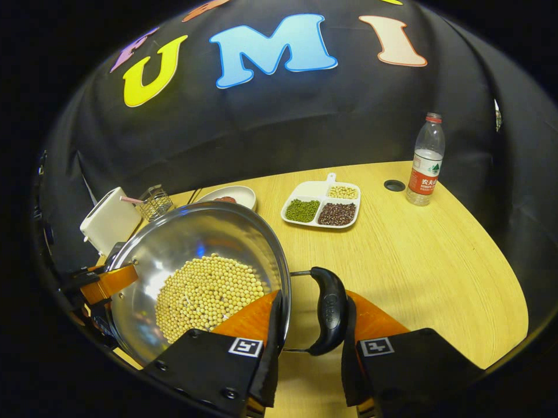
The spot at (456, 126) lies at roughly 35.7 cm from the camera.
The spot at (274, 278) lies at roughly 17.6 cm from the camera.
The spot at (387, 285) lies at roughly 21.7 cm from the camera.
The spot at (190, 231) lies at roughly 26.2 cm from the camera.
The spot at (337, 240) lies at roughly 32.2 cm from the camera.
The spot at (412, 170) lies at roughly 31.2 cm from the camera.
